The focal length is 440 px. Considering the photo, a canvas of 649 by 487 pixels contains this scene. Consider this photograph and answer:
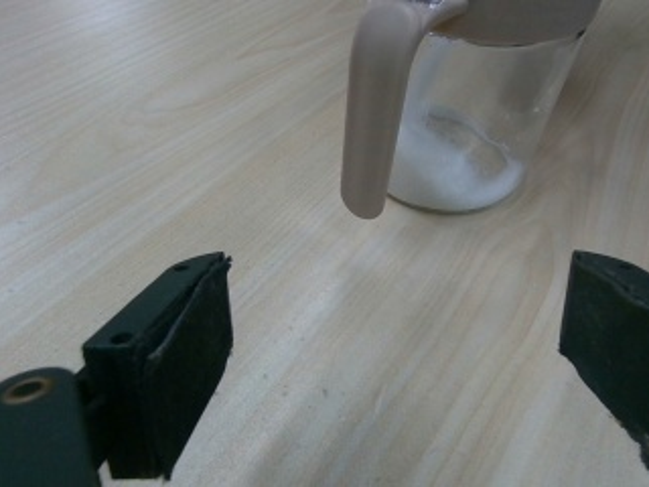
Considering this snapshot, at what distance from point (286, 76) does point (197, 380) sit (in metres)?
0.214

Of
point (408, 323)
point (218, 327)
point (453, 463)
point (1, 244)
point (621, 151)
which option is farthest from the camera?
point (621, 151)

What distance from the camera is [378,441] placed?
12.9cm

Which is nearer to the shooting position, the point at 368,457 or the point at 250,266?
the point at 368,457

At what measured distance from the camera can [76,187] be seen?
19.8 centimetres

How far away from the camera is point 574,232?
0.590 feet

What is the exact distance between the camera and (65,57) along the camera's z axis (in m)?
0.268

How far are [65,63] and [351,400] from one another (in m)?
0.252

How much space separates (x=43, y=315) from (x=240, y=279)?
6.6cm

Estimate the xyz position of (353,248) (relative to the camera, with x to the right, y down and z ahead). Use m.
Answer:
(0.012, 0.002, 0.177)

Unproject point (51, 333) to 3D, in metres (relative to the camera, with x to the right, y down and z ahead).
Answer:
(-0.090, 0.030, 0.154)

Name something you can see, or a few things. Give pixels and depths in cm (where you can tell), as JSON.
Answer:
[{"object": "beige strap", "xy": [370, 112], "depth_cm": 12.5}, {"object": "clear glass jar", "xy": [477, 122]}]

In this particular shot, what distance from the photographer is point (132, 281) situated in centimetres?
16.7

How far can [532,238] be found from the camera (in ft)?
0.584

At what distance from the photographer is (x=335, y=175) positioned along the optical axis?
0.204 m

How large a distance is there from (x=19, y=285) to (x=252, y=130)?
0.118 metres

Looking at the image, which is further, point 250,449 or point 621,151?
point 621,151

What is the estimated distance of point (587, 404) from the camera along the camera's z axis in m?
0.134
